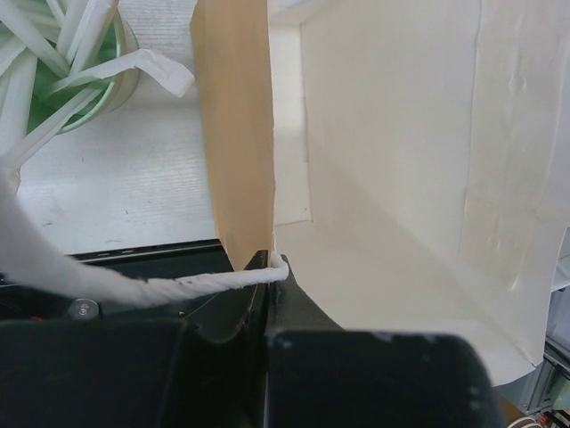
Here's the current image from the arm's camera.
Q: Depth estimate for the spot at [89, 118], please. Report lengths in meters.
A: 0.201 meters.
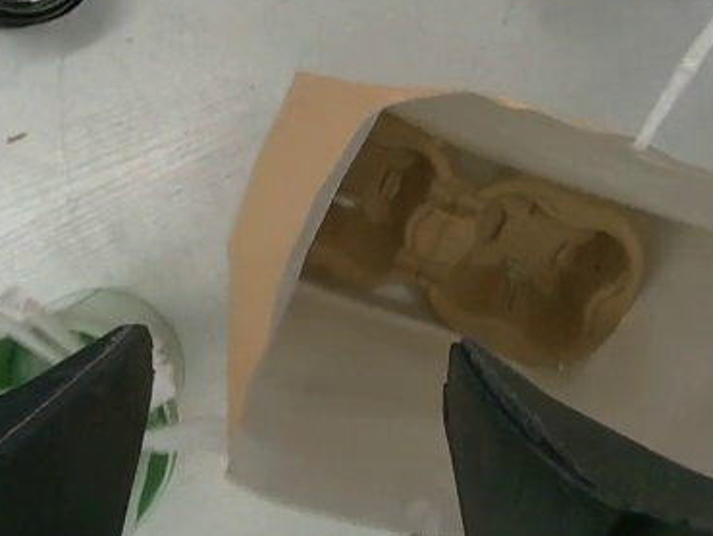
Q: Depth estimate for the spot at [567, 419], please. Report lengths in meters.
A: 0.100 meters.
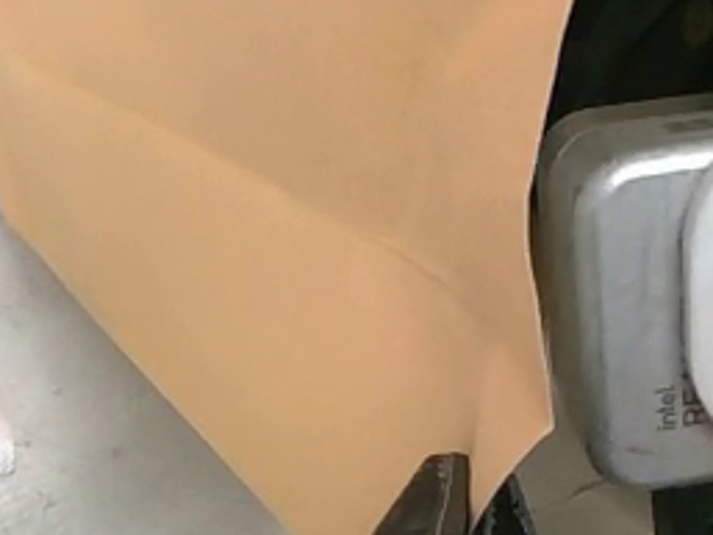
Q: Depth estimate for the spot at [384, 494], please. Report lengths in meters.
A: 0.159 meters.
